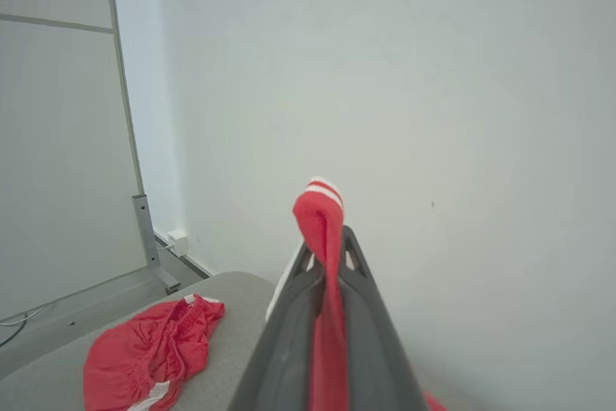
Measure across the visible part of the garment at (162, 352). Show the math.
Real size ~ 17.8 cm
Edges: (89, 352), (207, 352)
Size in pixels = 207 - 89 = 118 px
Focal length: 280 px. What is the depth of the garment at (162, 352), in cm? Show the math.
Distance from the camera = focal length * real size / size in pixels = 280 * 17.8 / 118 = 42.2 cm
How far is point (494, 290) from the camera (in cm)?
47.0
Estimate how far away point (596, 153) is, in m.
0.351
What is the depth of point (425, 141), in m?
0.481
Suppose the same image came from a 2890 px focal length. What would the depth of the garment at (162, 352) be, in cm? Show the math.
Distance from the camera = focal length * real size / size in pixels = 2890 * 17.8 / 118 = 435.9 cm
